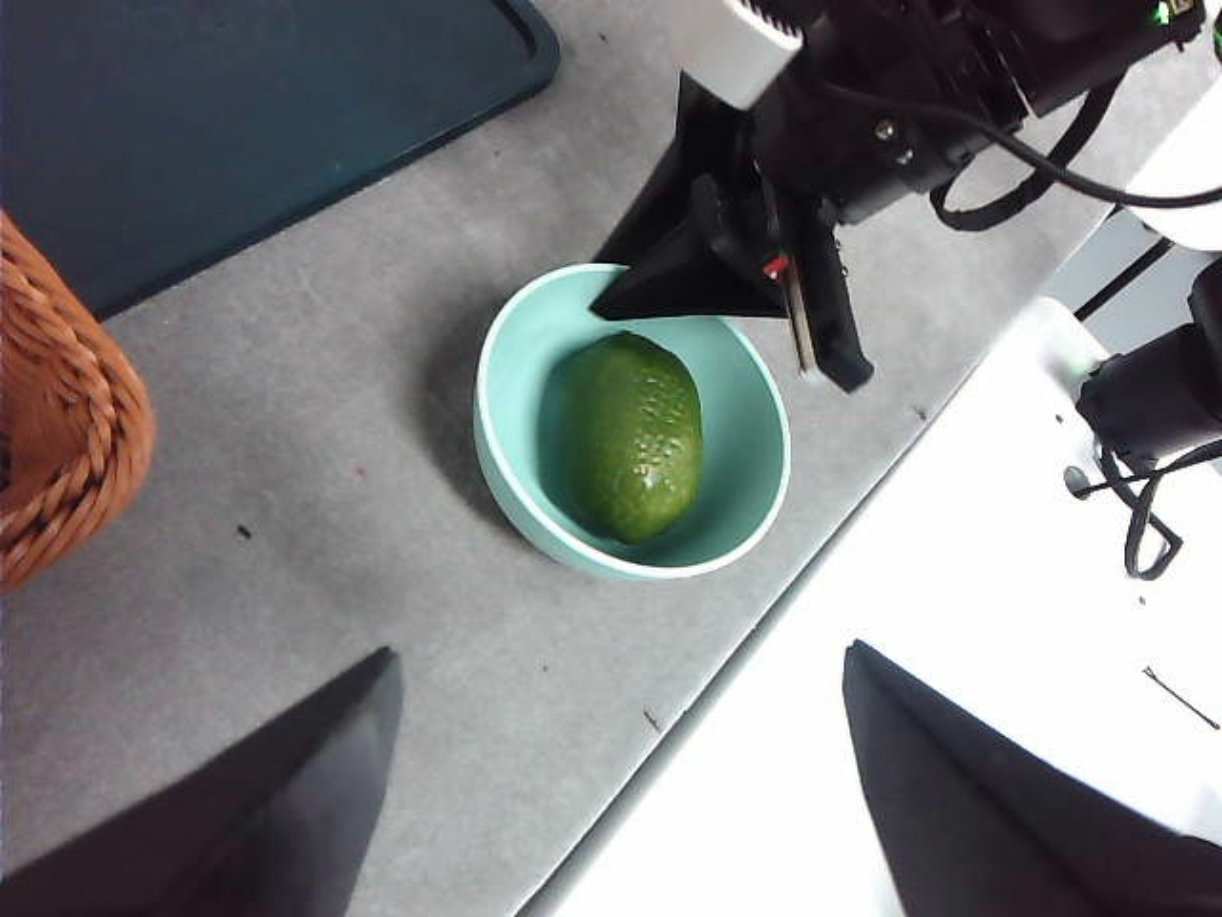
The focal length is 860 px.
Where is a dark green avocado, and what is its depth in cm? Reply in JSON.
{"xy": [631, 436], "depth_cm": 31.2}
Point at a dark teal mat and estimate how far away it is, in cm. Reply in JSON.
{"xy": [251, 98], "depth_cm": 34.2}
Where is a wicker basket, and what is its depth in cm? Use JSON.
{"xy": [58, 423], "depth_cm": 23.4}
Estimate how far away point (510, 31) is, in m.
0.413
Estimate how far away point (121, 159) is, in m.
0.312
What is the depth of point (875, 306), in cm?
45.6
